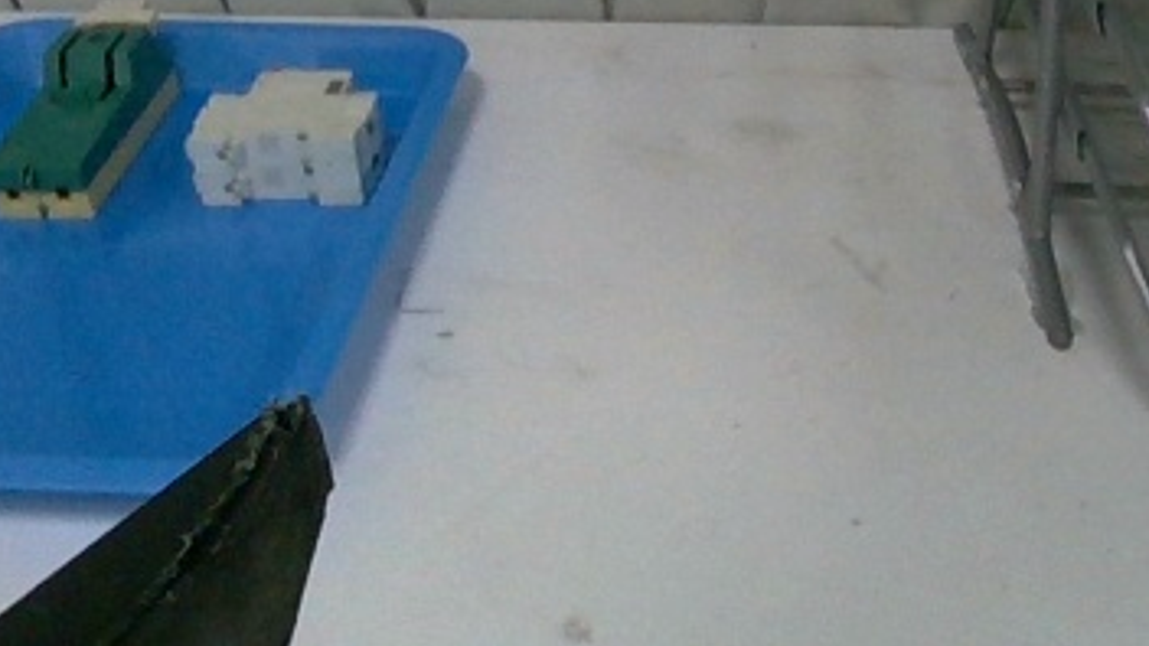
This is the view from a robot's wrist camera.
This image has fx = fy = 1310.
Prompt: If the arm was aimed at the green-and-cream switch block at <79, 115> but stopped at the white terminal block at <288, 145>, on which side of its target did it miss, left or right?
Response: right

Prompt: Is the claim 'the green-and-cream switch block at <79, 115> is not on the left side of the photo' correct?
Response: no

